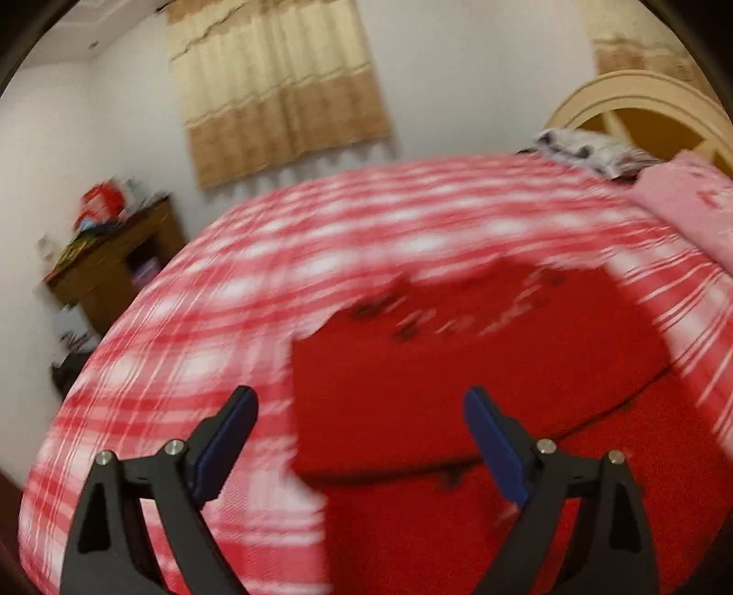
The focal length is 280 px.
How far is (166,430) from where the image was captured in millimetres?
242

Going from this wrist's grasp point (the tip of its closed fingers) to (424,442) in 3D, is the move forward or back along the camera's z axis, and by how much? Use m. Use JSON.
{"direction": "forward", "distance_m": 0.058}

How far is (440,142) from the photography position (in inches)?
69.45

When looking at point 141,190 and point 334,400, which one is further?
point 141,190

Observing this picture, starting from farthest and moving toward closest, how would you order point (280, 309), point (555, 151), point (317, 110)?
point (317, 110), point (555, 151), point (280, 309)

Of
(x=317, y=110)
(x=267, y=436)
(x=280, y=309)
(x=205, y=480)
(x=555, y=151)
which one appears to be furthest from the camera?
(x=317, y=110)

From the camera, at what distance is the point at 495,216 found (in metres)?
0.492

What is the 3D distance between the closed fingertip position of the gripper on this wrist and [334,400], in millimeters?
118

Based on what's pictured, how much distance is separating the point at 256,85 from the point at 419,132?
4.078 feet

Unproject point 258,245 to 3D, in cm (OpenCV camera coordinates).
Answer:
(-23.8, -16.0, 62.3)

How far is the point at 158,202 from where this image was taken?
64.38 inches

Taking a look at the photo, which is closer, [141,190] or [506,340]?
[506,340]

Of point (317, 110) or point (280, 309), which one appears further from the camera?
point (317, 110)

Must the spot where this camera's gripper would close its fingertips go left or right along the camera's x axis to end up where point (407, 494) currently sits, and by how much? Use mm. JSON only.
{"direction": "right", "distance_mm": 34}

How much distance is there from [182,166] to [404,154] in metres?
1.775

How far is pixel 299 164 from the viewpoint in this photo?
6.057 ft

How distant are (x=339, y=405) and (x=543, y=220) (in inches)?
20.24

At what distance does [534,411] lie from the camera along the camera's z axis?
18.2 cm

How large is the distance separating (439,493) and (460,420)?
2.43 inches

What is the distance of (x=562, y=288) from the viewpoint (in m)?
0.284

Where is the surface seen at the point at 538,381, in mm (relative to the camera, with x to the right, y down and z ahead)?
(157, 61, 203)

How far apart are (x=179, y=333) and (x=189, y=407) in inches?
6.56

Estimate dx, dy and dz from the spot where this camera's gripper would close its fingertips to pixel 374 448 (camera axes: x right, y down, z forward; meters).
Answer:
(0.013, 0.069, 0.063)

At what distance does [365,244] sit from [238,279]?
0.246 meters

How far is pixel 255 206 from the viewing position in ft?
3.351

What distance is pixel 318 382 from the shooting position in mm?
258

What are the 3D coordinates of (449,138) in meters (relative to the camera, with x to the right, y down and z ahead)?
(0.687, -1.315, 1.741)
